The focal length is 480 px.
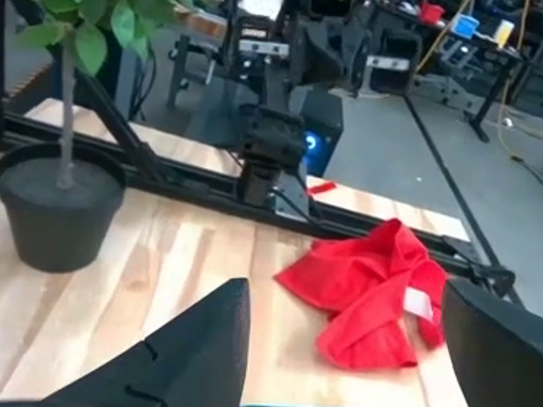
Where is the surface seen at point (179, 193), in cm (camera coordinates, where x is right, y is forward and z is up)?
(-12.6, 67.9, 1.3)

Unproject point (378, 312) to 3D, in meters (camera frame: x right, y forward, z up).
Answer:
(0.128, 0.554, -0.130)

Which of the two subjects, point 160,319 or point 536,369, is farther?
point 160,319

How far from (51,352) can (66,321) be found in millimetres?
37

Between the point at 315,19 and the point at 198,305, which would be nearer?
the point at 198,305

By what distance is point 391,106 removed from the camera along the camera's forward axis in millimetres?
4346

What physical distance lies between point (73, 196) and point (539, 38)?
507.2 centimetres

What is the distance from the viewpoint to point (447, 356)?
566mm

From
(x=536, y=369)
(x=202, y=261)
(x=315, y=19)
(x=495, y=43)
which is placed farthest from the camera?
(x=495, y=43)

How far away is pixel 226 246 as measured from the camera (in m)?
0.626

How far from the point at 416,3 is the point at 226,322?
455.9cm

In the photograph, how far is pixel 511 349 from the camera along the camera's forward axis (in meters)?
0.075

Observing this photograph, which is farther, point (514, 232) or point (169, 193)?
point (514, 232)

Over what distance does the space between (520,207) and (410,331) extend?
3.174 metres

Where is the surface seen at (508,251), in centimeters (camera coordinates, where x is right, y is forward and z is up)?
(140.6, 269.6, -28.1)

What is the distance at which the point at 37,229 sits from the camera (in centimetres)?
46.3

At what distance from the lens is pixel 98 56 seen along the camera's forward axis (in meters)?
0.351

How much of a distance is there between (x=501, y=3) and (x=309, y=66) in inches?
183.21

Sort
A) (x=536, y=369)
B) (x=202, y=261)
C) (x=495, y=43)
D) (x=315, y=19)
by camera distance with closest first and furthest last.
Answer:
1. (x=536, y=369)
2. (x=315, y=19)
3. (x=202, y=261)
4. (x=495, y=43)

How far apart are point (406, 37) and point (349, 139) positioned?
115.22 inches

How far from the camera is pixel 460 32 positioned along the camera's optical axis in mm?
3938

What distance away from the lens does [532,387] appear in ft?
0.228

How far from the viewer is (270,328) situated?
52.8cm
